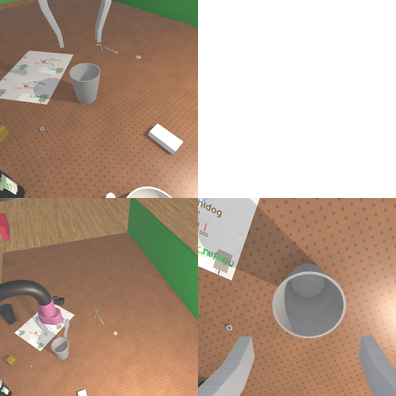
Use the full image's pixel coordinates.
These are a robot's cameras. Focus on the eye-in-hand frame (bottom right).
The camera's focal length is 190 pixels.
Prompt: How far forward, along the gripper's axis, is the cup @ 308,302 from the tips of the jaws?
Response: Around 0.160 m to go.

